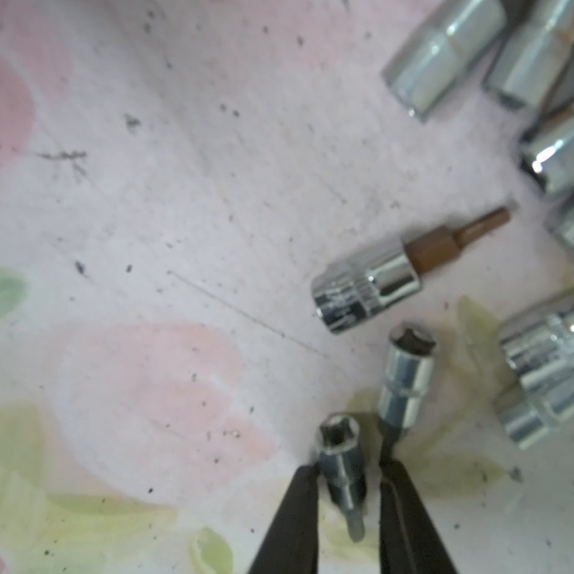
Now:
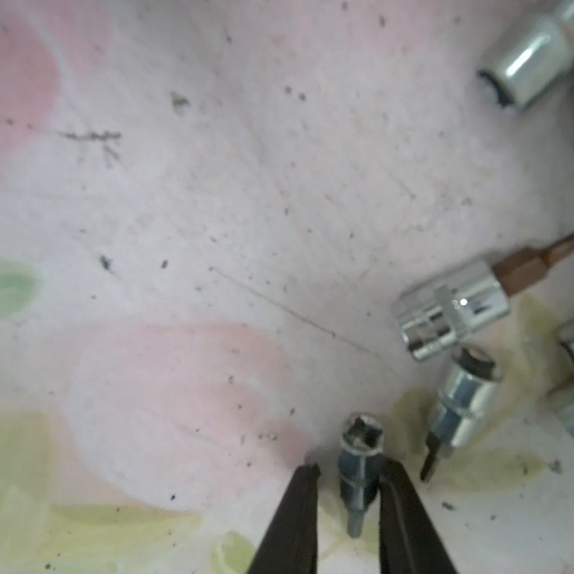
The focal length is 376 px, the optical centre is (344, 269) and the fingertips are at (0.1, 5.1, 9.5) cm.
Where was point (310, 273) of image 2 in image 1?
[257, 275]
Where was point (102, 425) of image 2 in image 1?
[85, 418]
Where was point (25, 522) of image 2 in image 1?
[26, 508]
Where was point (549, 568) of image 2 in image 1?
out of view
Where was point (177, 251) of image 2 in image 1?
[138, 256]
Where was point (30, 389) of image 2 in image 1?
[24, 383]
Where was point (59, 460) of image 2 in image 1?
[51, 450]
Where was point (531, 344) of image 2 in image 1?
[476, 346]
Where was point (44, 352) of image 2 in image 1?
[34, 349]
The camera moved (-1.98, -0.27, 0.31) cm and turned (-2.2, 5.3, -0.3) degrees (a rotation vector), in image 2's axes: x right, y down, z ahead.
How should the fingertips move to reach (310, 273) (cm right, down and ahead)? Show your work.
Same point in image 1: (257, 275)
Lens distortion: small
Corrected for the turn = (257, 275) rotated by (2.2, -5.3, 0.3) degrees = (219, 260)
Shift in x = 219 - 310 = -91 px
Pixels from centre = 219 - 344 = -125 px
Depth = (focal length · move right - pixels from centre · move ahead) / shift = (376 · (-1.98) - (-125) · 0.31) / (-91) = (-744.48 - (-38.75)) / (-91) = -705.73 / (-91) = 7.8 cm
Right of the camera = (x - centre x) · depth / focal length = (310 - 344) · 7.8 / 376 = -0.7 cm
Down from the camera = (y - centre y) · depth / focal length = (273 - 269) · 7.8 / 376 = 0.1 cm
From the fingertips = (right, down, depth) - fingertips = (-0.7, 0.1, 7.8) - (0.1, 5.1, 9.5) = (-0.8, -5.0, -1.7) cm
Between the fingers? no
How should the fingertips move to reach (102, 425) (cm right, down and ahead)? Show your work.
Same point in image 1: (85, 418)
Lens distortion: small
Corrected for the turn = (85, 418) rotated by (2.2, -5.3, 0.3) degrees = (34, 410)
Shift in x = 34 - 102 = -68 px
Pixels from centre = 34 - 344 = -310 px
Depth = (focal length · move right - pixels from centre · move ahead) / shift = (376 · (-1.98) - (-310) · 0.31) / (-68) = (-744.48 - (-96.1)) / (-68) = -648.38 / (-68) = 9.5 cm
Right of the camera ≈ -6.2 cm
Down from the camera ≈ 3.7 cm
From the fingertips = (right, down, depth) - fingertips = (-6.2, 3.7, 9.5) - (0.1, 5.1, 9.5) = (-6.3, -1.4, 0.0) cm
Between the fingers? no
